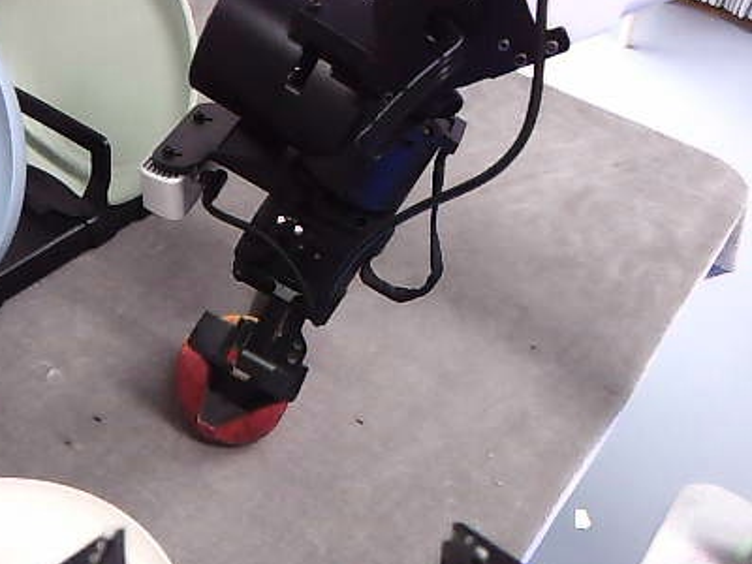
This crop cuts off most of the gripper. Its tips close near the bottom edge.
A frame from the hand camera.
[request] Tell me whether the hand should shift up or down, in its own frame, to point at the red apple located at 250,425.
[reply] down
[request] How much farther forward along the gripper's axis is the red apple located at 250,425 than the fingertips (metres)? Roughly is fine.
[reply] 0.35 metres
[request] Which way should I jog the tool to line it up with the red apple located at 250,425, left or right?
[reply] left
